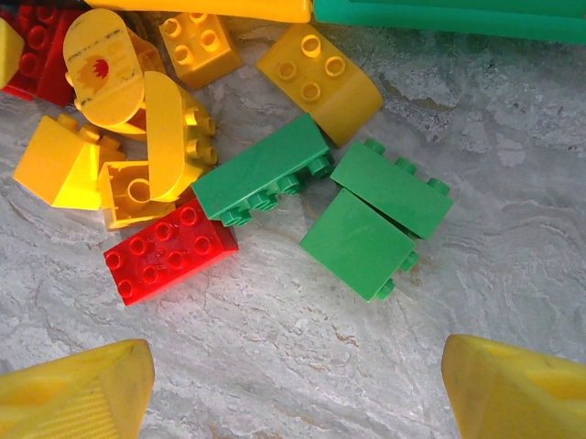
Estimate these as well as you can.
Operator: If the robot picked up the green container at x=544, y=20, which horizontal direction would it need to carry it to reach the green lego at x=273, y=168?
Robot: left
Operator: Which way does the red lego at x=184, y=242 need to move, left or right, to be horizontally centred in the photo?
Robot: right
Operator: To head to the green lego at x=273, y=168, should the green container at x=544, y=20 move down or up in the image?
Robot: down
Operator: Picture-wise, is the green lego at x=273, y=168 up or down from the red lego at x=184, y=242?
Robot: up
